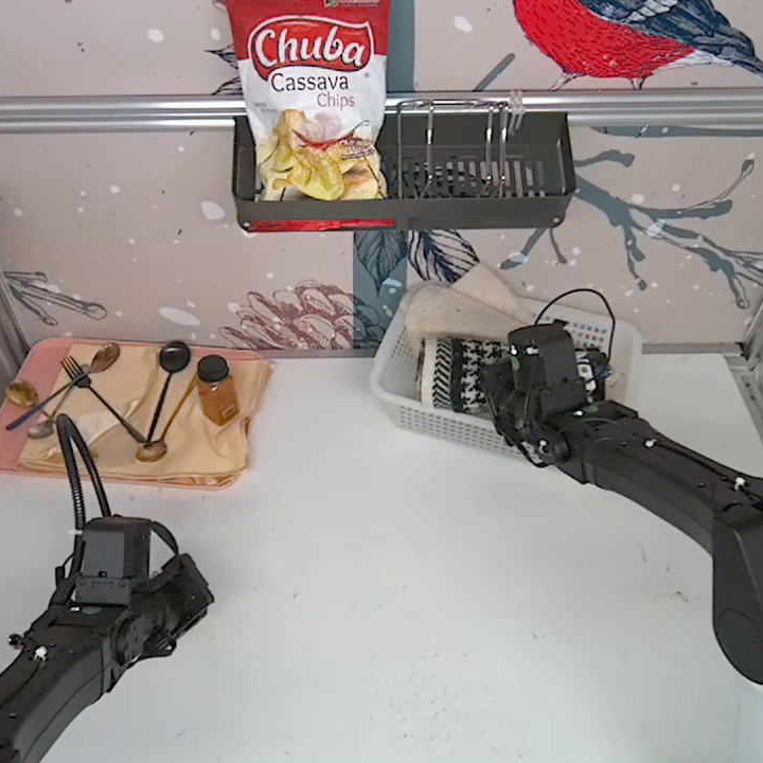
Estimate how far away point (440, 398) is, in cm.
99.1
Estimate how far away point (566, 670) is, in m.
0.927
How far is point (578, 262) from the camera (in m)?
1.182
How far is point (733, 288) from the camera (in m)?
1.224
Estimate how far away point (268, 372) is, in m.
1.184
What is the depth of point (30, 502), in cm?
108.7
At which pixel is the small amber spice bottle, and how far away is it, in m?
(218, 403), 1.099 m
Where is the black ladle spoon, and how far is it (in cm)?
(175, 357), 121.6 cm
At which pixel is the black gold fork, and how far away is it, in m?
(73, 371), 1.202 m
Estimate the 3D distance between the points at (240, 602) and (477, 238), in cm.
62.9
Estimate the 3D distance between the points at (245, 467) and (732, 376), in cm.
76.8
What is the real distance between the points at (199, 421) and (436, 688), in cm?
50.8
